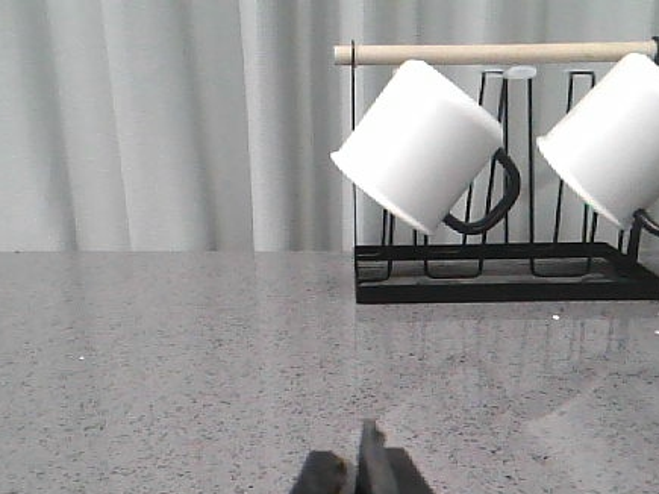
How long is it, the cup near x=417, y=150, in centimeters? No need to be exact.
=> 12cm
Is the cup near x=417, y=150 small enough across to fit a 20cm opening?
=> yes
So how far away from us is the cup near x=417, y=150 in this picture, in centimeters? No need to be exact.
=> 49cm
